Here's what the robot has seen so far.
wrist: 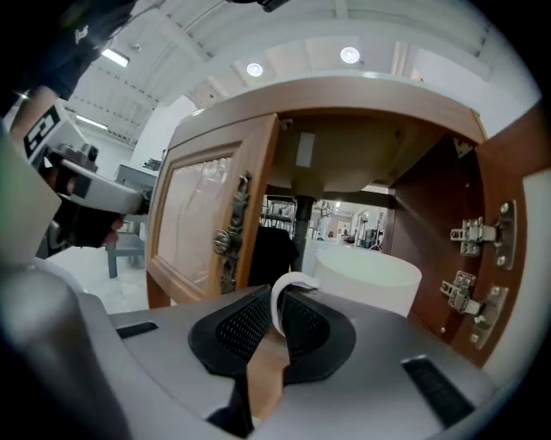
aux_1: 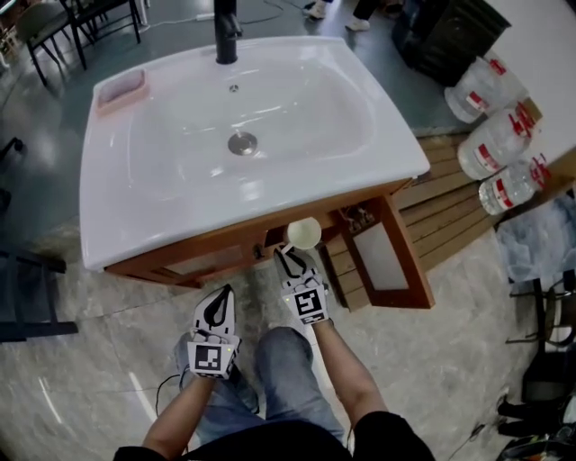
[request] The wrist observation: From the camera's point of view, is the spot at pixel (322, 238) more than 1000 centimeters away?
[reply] No
